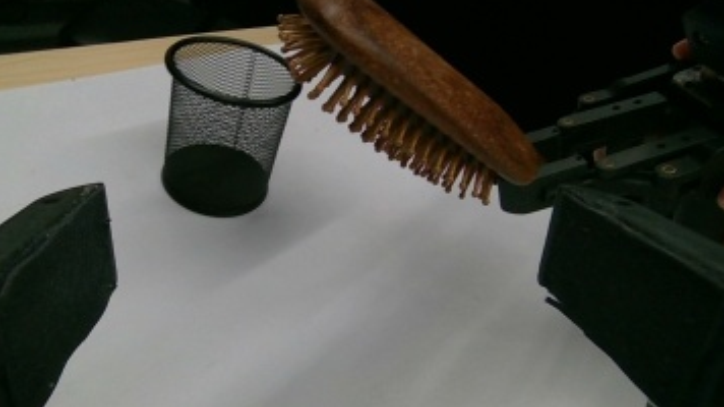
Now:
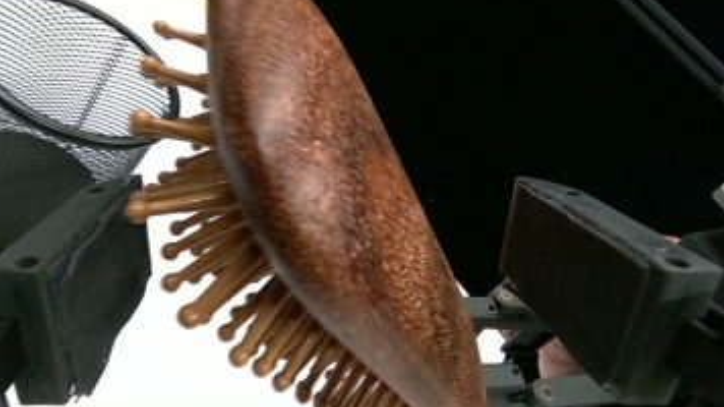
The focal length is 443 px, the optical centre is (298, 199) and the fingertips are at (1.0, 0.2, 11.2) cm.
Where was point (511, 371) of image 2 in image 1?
[575, 158]
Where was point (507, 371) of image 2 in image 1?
[572, 159]
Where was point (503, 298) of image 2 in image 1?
[565, 123]
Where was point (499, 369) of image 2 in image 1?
[566, 159]
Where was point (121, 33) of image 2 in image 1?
[254, 49]
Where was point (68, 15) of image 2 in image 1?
[221, 44]
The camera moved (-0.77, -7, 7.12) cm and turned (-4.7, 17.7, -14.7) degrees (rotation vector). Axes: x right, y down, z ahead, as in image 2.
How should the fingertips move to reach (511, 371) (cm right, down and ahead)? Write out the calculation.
In image 1: (575, 158)
Lens distortion: small
With the camera's turn undone = (575, 158) rotated by (4.7, -17.7, 14.7) degrees = (418, 176)
Disparity in y = 176 − 371 = -195 px
Pixels from centre = 176 − 199 = -23 px
Depth = (focal length × move down − pixels from centre × move ahead) ÷ disparity = (443 × (-7) − (-23) × 7.12) ÷ (-195) = (-3101 − (-163.76)) ÷ (-195) = -2937.24 ÷ (-195) = 15.1 cm
Right of the camera = (x − centre x) × depth ÷ focal length = (511 − 298) × 15.1 ÷ 443 = 7.3 cm
Down from the camera = (y − centre y) × depth ÷ focal length = (371 − 199) × 15.1 ÷ 443 = 5.9 cm
From the fingertips = (right, down, depth) − fingertips = (7.3, 5.9, 15.1) − (1.0, 0.2, 11.2) = (6.3, 5.7, 3.9) cm
If I closed now, would that point be between the fingertips? no
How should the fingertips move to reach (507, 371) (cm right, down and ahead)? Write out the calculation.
In image 1: (572, 159)
Lens distortion: small
With the camera's turn undone = (572, 159) rotated by (4.7, -17.7, 14.7) degrees = (416, 176)
Disparity in y = 176 − 371 = -195 px
Pixels from centre = 176 − 199 = -23 px
Depth = (focal length × move down − pixels from centre × move ahead) ÷ disparity = (443 × (-7) − (-23) × 7.12) ÷ (-195) = (-3101 − (-163.76)) ÷ (-195) = -2937.24 ÷ (-195) = 15.1 cm
Right of the camera = (x − centre x) × depth ÷ focal length = (507 − 298) × 15.1 ÷ 443 = 7.1 cm
Down from the camera = (y − centre y) × depth ÷ focal length = (371 − 199) × 15.1 ÷ 443 = 5.9 cm
From the fingertips = (right, down, depth) − fingertips = (7.1, 5.9, 15.1) − (1.0, 0.2, 11.2) = (6.1, 5.7, 3.9) cm
If I closed now, would that point be between the fingertips? no
